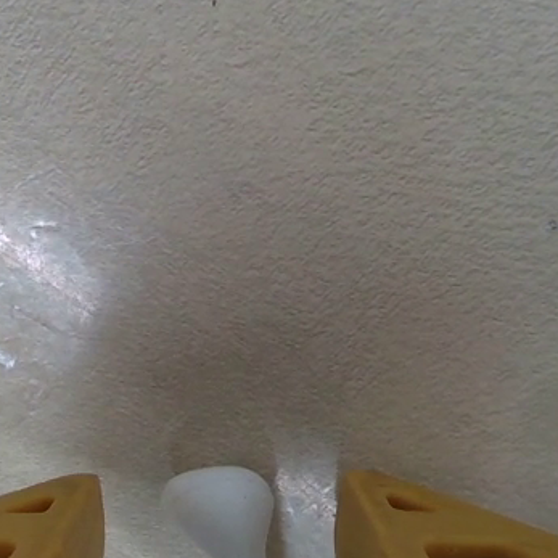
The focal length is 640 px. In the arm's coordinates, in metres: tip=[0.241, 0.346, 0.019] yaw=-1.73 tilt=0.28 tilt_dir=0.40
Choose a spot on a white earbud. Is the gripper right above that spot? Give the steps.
White earbud: pixel (222, 518)
Spot straight below the gripper: (221, 501)
Error right in the image ≈ 0.000 m
Error up in the image ≈ -0.003 m
Image right, in the arm's axes = (cos(yaw), sin(yaw)) = (cos(-1.73), sin(-1.73)) = (-0.159, -0.987)
Image up, in the arm's axes = (-sin(yaw), cos(yaw)) = (0.987, -0.159)
Move = error right × image right + error up × image up = 0.000 × (-0.159, -0.987) + (-0.003) × (0.987, -0.159) = (-0.003, 0.000) m
Goal = tip + move = (0.241, 0.346) + (-0.003, 0.000) = (0.238, 0.346) m
Length of the move = √((-0.003)² + 0.000²) = 0.003 m
Lined up (within 0.02 m)? 0.003 < 0.02, so yes
